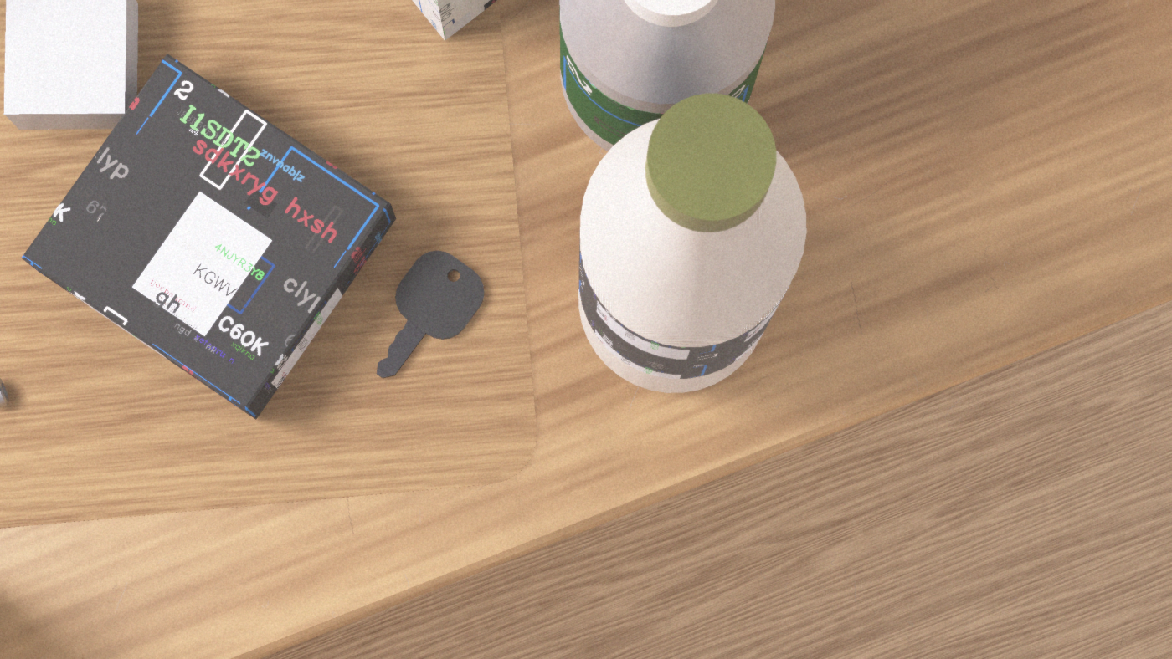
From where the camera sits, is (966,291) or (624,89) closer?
(624,89)

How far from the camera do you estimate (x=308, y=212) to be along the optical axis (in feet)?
2.741

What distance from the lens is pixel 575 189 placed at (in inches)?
34.12

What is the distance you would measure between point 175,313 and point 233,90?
8.2 cm

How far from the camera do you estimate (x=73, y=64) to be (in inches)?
33.32

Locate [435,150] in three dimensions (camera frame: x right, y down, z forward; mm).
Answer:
(-48, -57, 868)

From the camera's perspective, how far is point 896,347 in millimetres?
861

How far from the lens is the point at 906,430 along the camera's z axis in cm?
172.1

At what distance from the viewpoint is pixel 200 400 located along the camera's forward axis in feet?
2.810

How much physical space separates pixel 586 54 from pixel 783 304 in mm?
127

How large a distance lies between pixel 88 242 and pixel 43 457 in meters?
0.072

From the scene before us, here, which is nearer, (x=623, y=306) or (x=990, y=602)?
(x=623, y=306)

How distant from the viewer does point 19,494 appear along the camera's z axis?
0.852 metres

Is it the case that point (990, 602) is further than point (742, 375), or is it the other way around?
point (990, 602)

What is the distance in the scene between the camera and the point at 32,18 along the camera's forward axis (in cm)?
84.8

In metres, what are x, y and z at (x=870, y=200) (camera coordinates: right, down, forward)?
(0.090, -0.041, 0.867)

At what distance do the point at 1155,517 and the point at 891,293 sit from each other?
900 mm

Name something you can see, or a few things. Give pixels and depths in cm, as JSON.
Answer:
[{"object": "box", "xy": [211, 236], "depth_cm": 83.4}, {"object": "bottle", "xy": [688, 244], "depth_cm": 66.8}]
